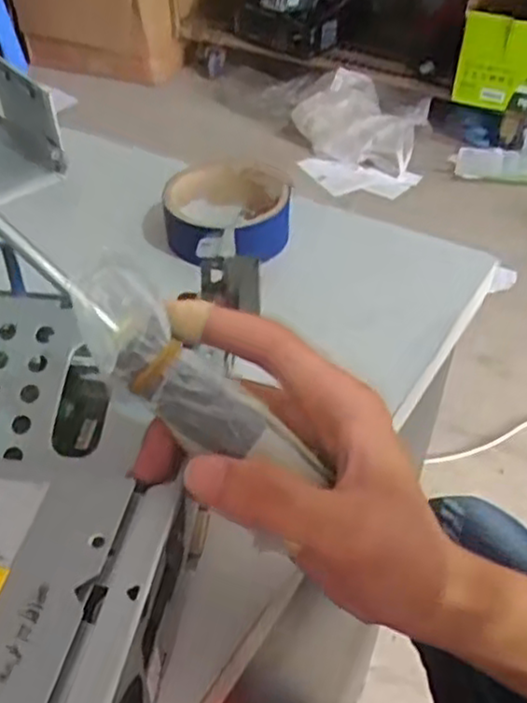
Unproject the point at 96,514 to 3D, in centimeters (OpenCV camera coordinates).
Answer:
(-6.0, 5.8, 24.7)

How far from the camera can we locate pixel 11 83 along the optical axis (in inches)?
23.58

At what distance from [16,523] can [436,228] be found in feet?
6.91

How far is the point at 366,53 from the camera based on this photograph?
2.41m

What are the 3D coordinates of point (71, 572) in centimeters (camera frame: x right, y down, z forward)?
(-6.4, 7.4, 22.8)

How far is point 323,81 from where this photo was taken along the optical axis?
7.986ft

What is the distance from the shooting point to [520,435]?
1.38m

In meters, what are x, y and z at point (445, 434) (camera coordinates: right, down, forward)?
(0.346, 0.161, 1.371)

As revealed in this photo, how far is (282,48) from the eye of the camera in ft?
7.70

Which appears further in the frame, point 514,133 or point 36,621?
point 514,133

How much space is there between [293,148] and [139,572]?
2.20 metres

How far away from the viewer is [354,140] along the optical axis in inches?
89.17

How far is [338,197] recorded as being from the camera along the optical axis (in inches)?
84.34

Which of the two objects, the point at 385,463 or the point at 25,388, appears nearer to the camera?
the point at 385,463

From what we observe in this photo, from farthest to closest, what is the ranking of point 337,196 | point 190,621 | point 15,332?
point 337,196 > point 15,332 > point 190,621

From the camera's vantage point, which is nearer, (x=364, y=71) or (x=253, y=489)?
(x=253, y=489)

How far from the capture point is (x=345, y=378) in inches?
10.56

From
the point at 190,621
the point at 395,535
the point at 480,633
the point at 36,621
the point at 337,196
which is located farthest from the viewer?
the point at 337,196

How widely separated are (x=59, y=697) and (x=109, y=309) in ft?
0.42

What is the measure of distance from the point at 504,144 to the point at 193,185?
197.4cm

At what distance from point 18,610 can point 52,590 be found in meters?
0.01

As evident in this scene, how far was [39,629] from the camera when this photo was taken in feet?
0.70

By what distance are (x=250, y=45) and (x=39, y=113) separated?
200.0 cm
